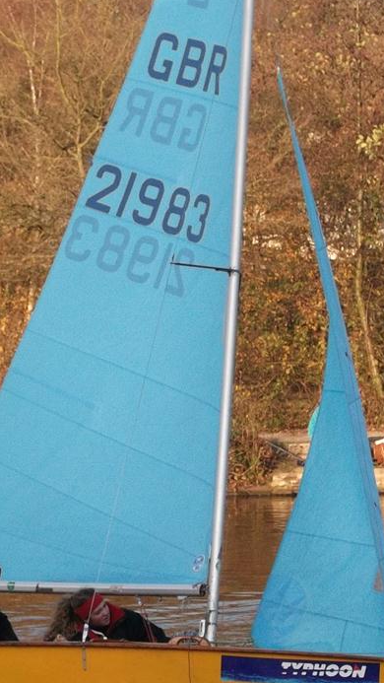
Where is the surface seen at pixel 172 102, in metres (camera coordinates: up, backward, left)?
(1.59, -12.76, 0.13)

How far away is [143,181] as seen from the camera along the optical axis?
1274 cm

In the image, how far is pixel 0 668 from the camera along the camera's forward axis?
1193 cm

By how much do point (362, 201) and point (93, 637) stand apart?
2449cm

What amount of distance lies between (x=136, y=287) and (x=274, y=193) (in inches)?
828

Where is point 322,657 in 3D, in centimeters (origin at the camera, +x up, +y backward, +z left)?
(-195, -1171, -80)

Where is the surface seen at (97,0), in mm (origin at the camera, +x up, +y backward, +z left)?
(6408, -35917, 1772)

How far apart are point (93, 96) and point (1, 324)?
14.5 ft

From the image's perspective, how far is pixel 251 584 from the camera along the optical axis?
68.0ft

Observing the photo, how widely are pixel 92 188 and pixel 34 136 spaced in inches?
841

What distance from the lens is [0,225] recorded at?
33.7 meters

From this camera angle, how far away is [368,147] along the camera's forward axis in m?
35.2

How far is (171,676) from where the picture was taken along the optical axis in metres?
11.8

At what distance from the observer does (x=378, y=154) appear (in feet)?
117

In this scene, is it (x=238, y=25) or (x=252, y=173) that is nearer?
(x=238, y=25)

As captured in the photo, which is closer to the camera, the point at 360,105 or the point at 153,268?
the point at 153,268

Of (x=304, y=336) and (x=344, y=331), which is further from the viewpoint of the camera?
(x=304, y=336)

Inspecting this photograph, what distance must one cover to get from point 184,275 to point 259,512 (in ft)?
54.0

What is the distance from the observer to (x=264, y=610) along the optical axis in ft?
40.4

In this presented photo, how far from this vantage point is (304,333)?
35.3 m

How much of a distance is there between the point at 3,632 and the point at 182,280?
2605mm
